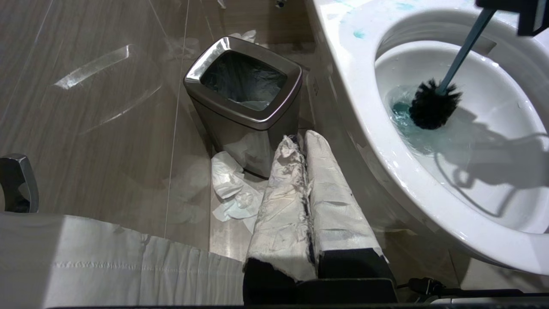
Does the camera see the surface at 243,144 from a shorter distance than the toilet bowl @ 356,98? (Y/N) N
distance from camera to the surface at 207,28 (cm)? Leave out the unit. 93.7
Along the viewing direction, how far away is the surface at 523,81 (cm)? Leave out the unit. 48.5
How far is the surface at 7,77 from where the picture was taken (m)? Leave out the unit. 0.198
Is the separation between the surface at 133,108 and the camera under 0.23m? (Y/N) N
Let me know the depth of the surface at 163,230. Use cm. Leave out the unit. 44.3
